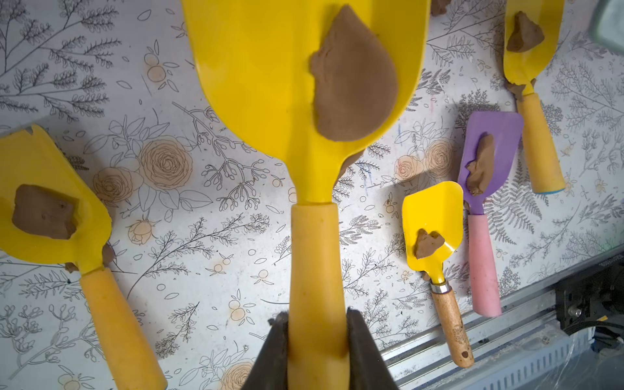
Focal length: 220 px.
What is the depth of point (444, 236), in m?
0.238
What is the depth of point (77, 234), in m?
0.166
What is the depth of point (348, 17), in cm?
7.2
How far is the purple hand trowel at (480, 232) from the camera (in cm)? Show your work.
True span: about 19.5 cm
Edge pixels: (472, 304), (495, 111)
Span in pixels = sqrt((495 - 472)^2 + (304 - 111)^2) = 194 px
Distance = focal length * true span / span in pixels = 220 * 19.5 / 194 = 22.1 cm
